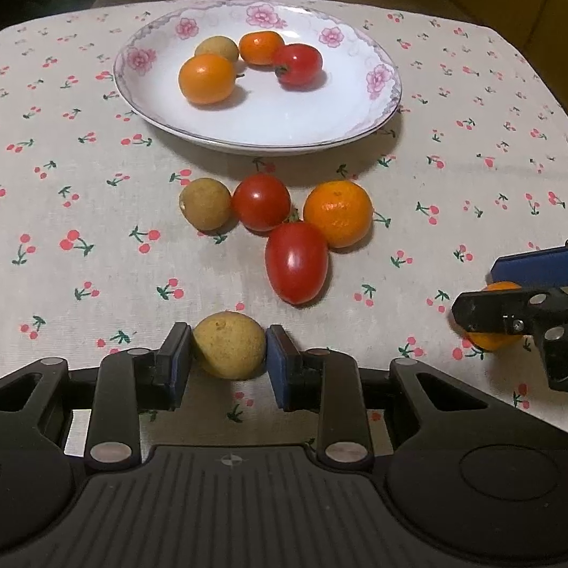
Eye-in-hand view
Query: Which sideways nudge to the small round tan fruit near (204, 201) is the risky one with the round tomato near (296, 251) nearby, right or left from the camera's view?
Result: Right.
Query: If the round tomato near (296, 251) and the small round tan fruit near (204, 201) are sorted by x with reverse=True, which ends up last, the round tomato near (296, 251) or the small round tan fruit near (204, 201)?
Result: The small round tan fruit.
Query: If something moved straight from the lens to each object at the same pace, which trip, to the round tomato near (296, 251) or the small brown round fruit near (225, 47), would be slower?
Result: The small brown round fruit.
